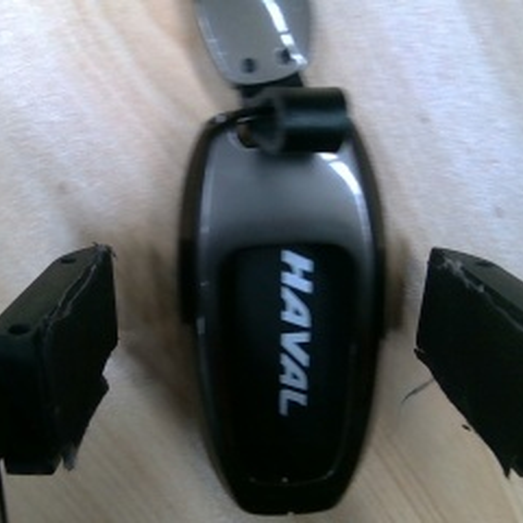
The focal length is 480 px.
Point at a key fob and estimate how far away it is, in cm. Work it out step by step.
Location: (280, 234)
Endpoints: (184, 312), (382, 312)
Span in pixels = 382 - 184 = 198 px
Real span ≈ 3.8 cm
Distance from the camera = focal length * real span / span in pixels = 480 * 3.8 / 198 = 9.2 cm
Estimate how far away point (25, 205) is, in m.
0.106
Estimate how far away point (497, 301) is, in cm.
7.0
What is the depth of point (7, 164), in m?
0.103
